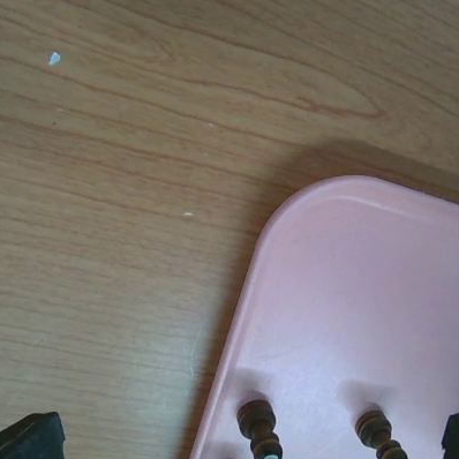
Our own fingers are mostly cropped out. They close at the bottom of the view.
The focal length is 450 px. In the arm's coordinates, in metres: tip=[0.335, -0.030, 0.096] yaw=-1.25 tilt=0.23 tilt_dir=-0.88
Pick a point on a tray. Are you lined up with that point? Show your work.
Tray: pixel (441, 323)
Where the gripper would land: (206, 296)
Gap right in the picture ≈ 0.101 m
Gap up in the picture ≈ -0.021 m
Picture right, in the arm's axes = (cos(yaw), sin(yaw)) = (cos(-1.25), sin(-1.25)) = (0.315, -0.949)
Picture up, in the arm's axes = (-sin(yaw), cos(yaw)) = (0.949, 0.315)
Move = gap right × picture right + gap up × picture up = 0.101 × (0.315, -0.949) + (-0.021) × (0.949, 0.315) = (0.012, -0.102) m
New position = tip + move = (0.335, -0.030) + (0.012, -0.102) = (0.347, -0.132) m
Length of the move = √(0.012² + (-0.102)²) = 0.103 m
Lined up (within 0.02 m)? 0.103 ≥ 0.02, so no
